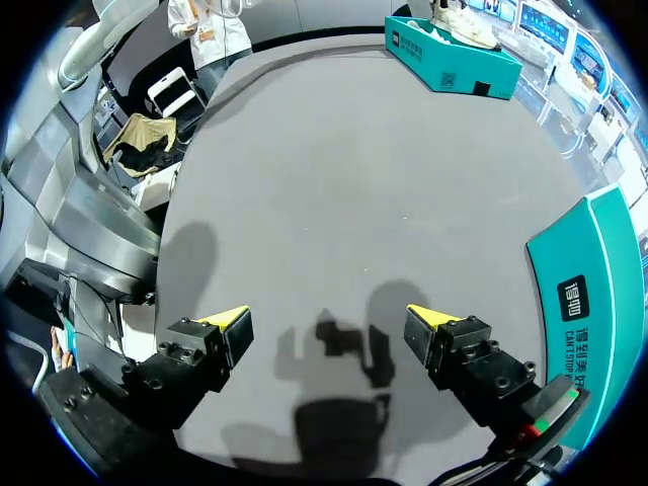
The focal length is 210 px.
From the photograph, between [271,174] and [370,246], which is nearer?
[370,246]

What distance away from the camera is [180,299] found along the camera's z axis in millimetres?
266

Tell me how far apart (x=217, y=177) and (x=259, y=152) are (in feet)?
0.306

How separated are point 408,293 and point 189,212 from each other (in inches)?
14.80

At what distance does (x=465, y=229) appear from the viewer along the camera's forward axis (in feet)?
0.831

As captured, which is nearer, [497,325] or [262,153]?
[497,325]

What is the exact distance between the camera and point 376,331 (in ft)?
0.725

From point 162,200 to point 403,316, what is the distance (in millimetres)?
904

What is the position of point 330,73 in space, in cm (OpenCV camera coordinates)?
(0.5, -43.7, 47.1)

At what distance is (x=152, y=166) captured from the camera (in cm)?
114.6

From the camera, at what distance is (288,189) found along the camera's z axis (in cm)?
31.7

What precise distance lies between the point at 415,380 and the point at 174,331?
24.2 centimetres

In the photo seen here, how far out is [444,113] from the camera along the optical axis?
353 mm

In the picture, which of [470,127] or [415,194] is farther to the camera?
[470,127]

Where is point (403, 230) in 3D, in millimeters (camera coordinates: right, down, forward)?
(97, -3, 266)

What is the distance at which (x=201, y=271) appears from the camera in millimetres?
280

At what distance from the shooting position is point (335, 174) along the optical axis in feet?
1.038

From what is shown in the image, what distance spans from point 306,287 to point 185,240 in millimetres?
229

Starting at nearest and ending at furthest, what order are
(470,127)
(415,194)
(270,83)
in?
1. (415,194)
2. (470,127)
3. (270,83)

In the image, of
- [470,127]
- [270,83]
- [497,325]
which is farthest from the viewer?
[270,83]

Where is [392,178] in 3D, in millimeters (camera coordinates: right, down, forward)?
(94, -80, 300)

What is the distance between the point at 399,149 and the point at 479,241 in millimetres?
192

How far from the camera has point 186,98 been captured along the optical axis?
1.356 meters
